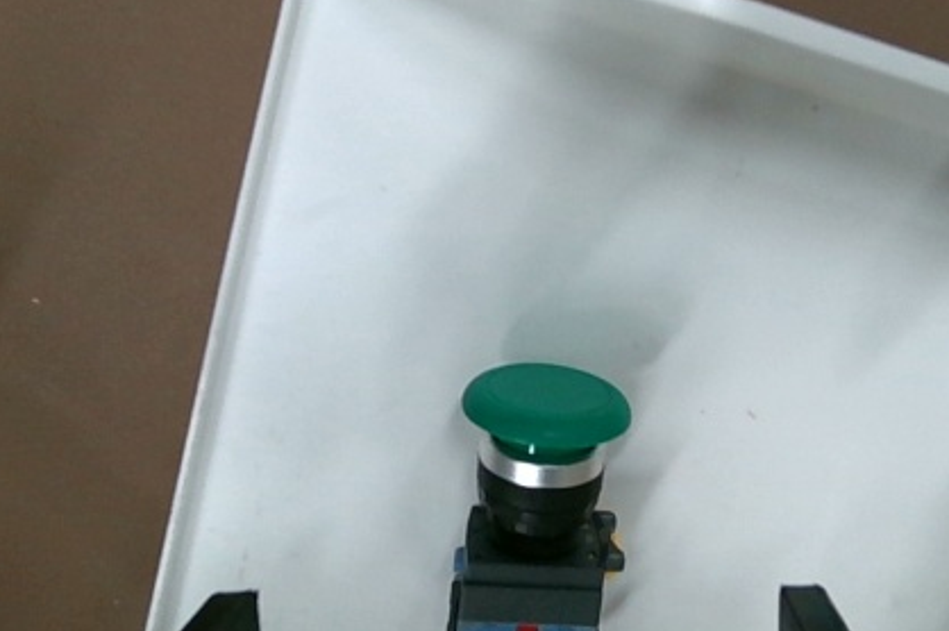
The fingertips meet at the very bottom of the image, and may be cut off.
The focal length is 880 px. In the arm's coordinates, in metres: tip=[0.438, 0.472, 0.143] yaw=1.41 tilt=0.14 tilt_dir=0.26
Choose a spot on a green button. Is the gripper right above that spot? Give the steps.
Green button: pixel (550, 414)
Going straight down, the gripper lands at: (519, 514)
Gap right in the image ~ 0.007 m
Gap up in the image ~ 0.022 m
Image right, in the arm's axes = (cos(yaw), sin(yaw)) = (cos(1.41), sin(1.41)) = (0.160, 0.987)
Image up, in the arm's axes = (-sin(yaw), cos(yaw)) = (-0.987, 0.160)
Move = gap right * image right + gap up * image up = 0.007 * (0.160, 0.987) + 0.022 * (-0.987, 0.160) = (-0.021, 0.010) m
Goal = tip + move = (0.438, 0.472) + (-0.021, 0.010) = (0.417, 0.482) m
Distance to move = sqrt((-0.021)**2 + 0.010**2) = 0.023 m
Lined up (within 0.02 m)? 0.023 >= 0.02, so no
